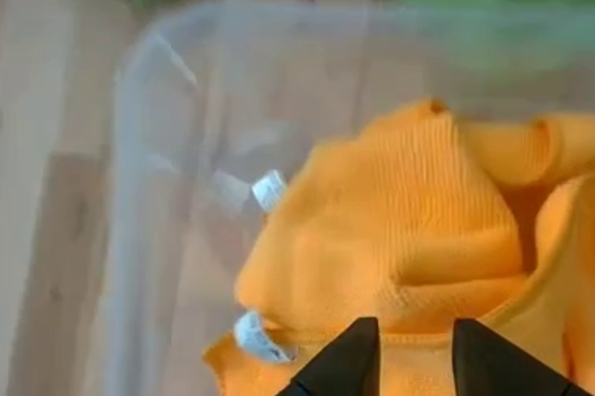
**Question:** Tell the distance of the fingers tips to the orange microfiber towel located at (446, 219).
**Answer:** That's about 7.7 cm.

